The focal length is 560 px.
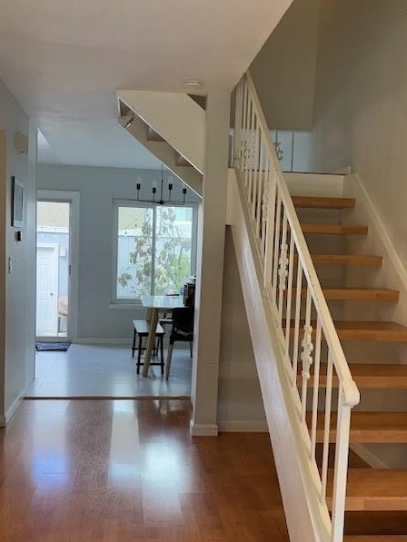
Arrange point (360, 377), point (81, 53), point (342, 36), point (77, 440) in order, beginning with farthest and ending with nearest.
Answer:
point (342, 36) > point (77, 440) > point (81, 53) > point (360, 377)

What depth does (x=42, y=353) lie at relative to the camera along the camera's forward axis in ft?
22.6

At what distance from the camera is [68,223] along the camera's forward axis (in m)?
7.93

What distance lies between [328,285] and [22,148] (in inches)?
99.7

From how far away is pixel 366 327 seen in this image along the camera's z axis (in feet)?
9.98

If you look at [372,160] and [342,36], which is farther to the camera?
[342,36]

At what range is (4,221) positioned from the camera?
3889 millimetres

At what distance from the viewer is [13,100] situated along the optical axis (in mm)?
4071

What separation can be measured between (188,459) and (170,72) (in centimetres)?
242

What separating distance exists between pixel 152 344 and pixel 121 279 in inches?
86.9

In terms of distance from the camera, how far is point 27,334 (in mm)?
4971

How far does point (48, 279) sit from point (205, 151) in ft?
15.5

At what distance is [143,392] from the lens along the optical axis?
203 inches

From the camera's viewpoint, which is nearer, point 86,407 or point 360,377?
point 360,377

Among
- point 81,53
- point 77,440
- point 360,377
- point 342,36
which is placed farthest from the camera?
point 342,36

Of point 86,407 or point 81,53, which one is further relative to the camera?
point 86,407

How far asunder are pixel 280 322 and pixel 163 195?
5.61m

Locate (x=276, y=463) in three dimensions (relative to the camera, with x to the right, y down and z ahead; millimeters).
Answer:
(336, 887, 2533)

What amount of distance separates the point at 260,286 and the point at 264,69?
9.09 feet

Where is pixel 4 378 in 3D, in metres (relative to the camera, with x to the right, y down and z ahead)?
(-1.44, 0.78, 3.97)

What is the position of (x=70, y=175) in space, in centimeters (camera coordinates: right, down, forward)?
(-187, -133, 784)

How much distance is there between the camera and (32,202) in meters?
4.98

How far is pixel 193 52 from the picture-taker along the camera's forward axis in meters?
3.13
